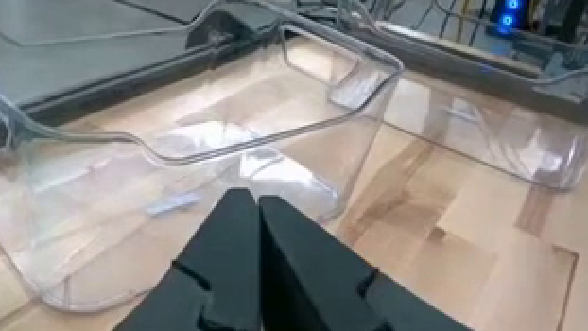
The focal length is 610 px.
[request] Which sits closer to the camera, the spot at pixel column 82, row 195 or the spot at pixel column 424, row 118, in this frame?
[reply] the spot at pixel column 82, row 195
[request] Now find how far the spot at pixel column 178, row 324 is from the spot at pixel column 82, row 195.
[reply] approx. 29.0 cm
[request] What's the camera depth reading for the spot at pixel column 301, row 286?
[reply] approx. 7.5 cm
